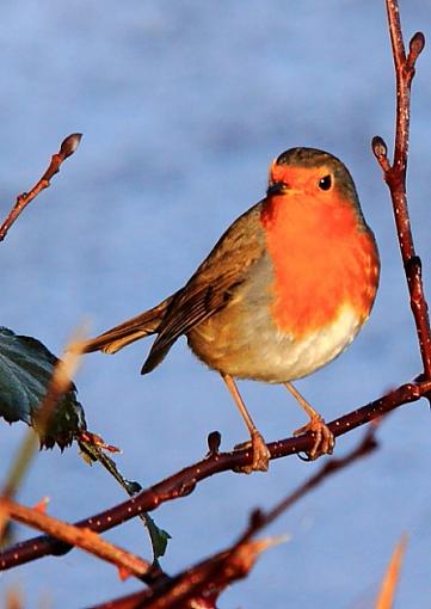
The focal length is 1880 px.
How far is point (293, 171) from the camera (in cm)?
69.9
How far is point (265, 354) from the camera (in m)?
0.703
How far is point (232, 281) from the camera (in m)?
0.726
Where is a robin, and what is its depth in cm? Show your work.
Location: (274, 289)
Opposite edges: (214, 368), (352, 182)
Size in the image = sqrt((352 - 214)^2 + (368 - 182)^2) = 232 px
True size: about 8.7 cm
Distance from the camera = focal length * true size / size in the image = 1880 * 8.7 / 232 = 70.5 cm
